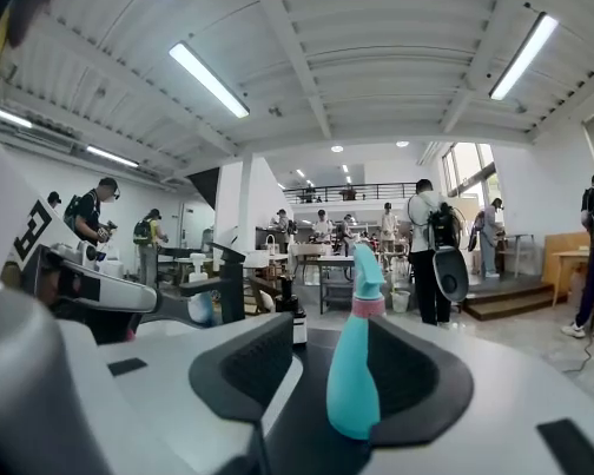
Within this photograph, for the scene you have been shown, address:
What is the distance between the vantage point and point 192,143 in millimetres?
3161

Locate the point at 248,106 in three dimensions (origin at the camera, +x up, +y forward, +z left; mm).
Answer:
(1883, 2232, 778)

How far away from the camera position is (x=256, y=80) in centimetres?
175.4

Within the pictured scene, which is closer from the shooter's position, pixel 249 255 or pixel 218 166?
pixel 249 255

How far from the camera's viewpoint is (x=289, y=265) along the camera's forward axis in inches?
122.69

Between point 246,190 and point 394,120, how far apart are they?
110.10 inches

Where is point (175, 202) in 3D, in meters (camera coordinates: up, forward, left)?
(1.000, 4.916, 3.694)

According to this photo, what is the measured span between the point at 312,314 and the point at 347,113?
118.88 inches

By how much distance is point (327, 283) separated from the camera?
107.10 inches

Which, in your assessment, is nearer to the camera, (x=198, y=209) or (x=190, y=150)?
(x=190, y=150)

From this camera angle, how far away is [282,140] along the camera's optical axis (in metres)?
2.94

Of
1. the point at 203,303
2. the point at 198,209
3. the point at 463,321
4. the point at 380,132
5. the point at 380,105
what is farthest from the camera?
the point at 198,209

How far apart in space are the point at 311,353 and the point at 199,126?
341.5cm

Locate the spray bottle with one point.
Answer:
[354, 356]

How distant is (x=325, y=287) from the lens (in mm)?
2741

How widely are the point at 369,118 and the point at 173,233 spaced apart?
18.838 feet

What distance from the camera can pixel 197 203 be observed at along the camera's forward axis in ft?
17.77

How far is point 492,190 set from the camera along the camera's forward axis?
2.53 meters
